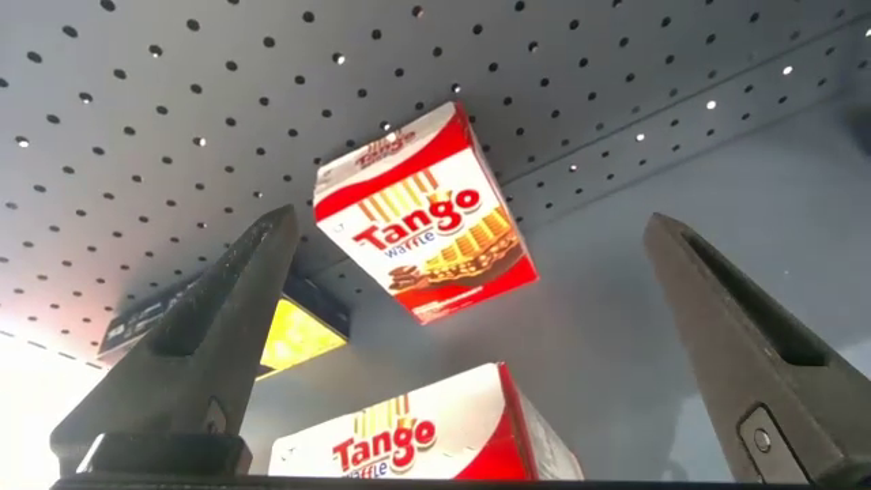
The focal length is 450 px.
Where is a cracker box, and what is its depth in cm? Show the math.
Position in the image: (413, 213)
Edge pixels: (349, 256), (497, 188)
Span in the image = sqrt((497 - 349)**2 + (256 - 188)**2) = 163 px
True span ~ 9.9 cm
Distance = focal length * true span / span in the image = 450 * 9.9 / 163 = 27.3 cm
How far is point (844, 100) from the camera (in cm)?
30.6
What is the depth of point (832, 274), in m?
0.25
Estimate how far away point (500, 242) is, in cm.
29.4
